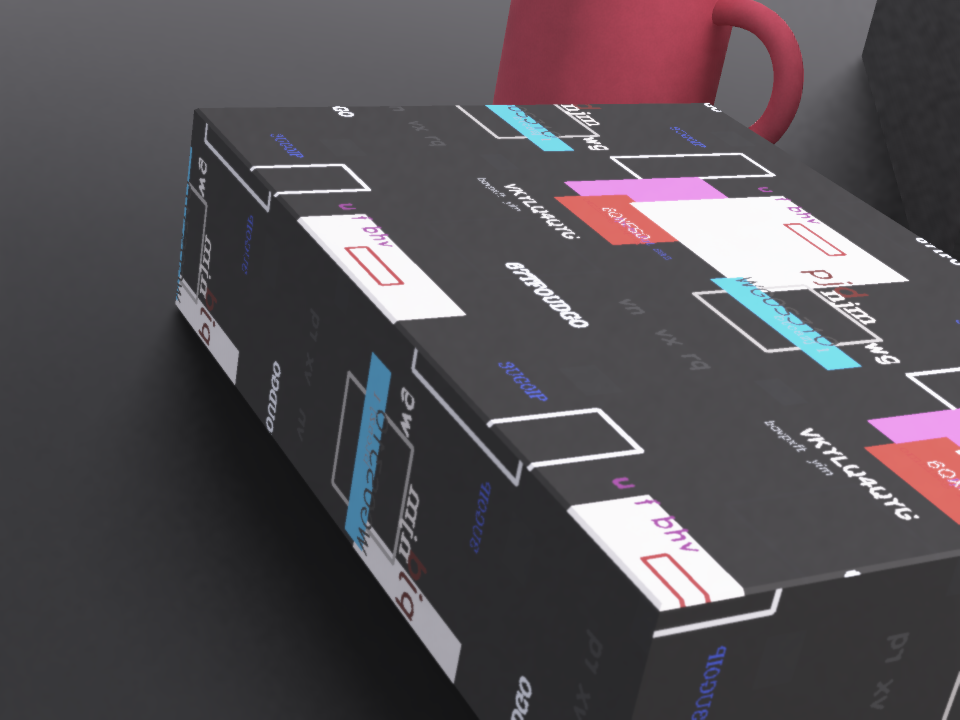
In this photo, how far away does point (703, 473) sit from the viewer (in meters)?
0.307

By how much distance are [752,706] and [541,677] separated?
0.037 m

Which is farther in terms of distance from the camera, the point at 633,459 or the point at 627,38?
the point at 627,38

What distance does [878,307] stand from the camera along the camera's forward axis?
0.390m

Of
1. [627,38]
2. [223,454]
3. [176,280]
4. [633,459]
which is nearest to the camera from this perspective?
[633,459]

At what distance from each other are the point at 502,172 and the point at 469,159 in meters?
0.010

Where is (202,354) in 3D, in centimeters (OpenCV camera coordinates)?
(-7.1, -0.1, 43.5)

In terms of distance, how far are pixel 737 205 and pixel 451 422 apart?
14.1 centimetres

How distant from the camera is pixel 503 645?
12.31 inches

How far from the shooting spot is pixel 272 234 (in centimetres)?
39.3

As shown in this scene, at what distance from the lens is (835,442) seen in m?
0.327

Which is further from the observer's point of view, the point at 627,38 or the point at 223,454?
the point at 627,38

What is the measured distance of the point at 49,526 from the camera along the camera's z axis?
35.7cm

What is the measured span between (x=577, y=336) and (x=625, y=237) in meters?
0.060

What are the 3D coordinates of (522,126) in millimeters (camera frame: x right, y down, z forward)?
(11, -63, 461)

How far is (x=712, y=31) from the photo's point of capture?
58.1cm

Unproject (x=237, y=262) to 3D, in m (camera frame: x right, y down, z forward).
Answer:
(-0.059, -0.024, 0.414)

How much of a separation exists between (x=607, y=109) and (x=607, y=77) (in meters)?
0.093

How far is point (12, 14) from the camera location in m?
0.653

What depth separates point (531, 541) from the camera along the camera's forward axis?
11.83 inches

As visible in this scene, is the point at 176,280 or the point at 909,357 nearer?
the point at 909,357

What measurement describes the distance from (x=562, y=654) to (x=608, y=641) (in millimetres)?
16

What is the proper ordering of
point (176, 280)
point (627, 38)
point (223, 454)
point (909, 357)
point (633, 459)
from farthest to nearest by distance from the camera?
1. point (627, 38)
2. point (176, 280)
3. point (223, 454)
4. point (909, 357)
5. point (633, 459)
